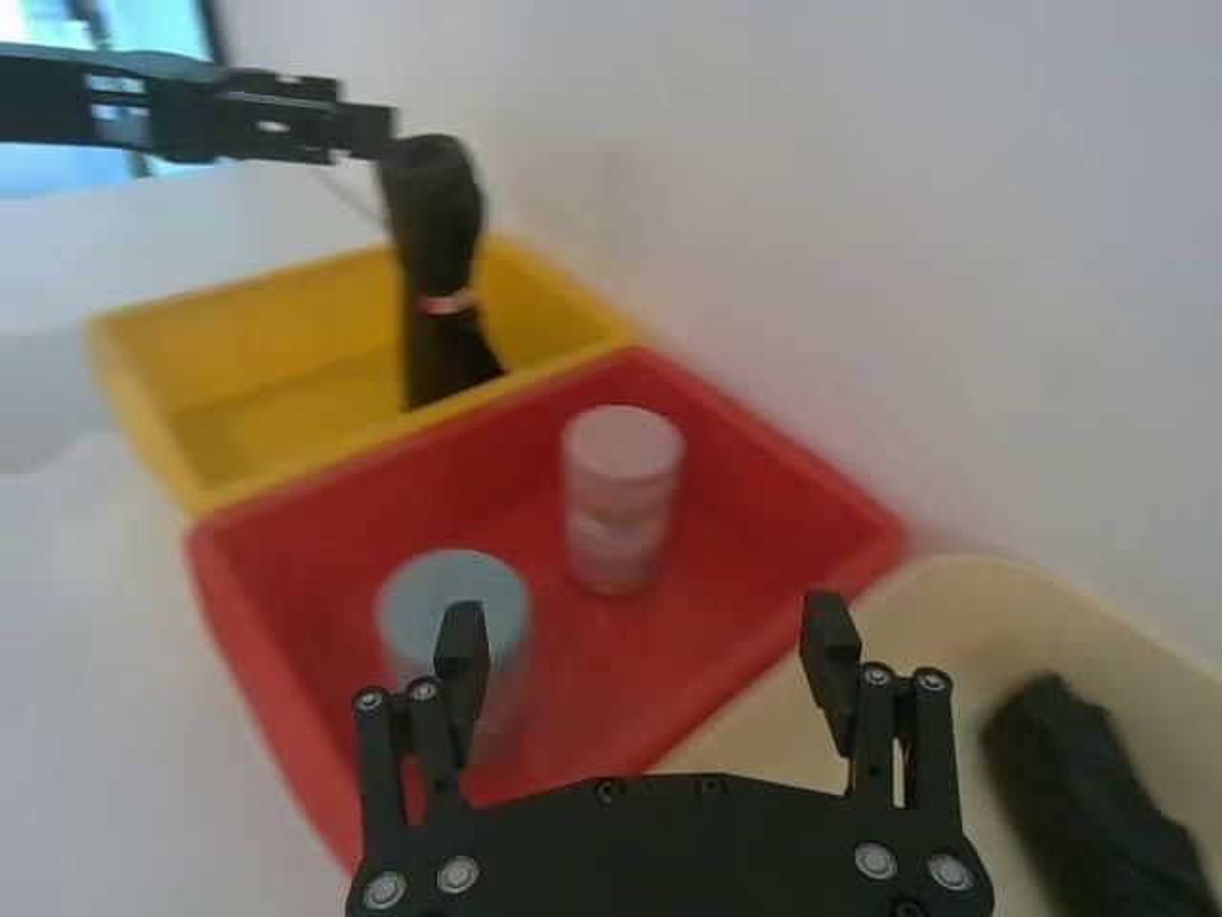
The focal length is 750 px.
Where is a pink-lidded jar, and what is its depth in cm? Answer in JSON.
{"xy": [621, 447], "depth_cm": 31.6}
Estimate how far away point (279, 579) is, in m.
0.314
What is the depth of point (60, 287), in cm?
51.9
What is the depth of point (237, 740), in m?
0.294
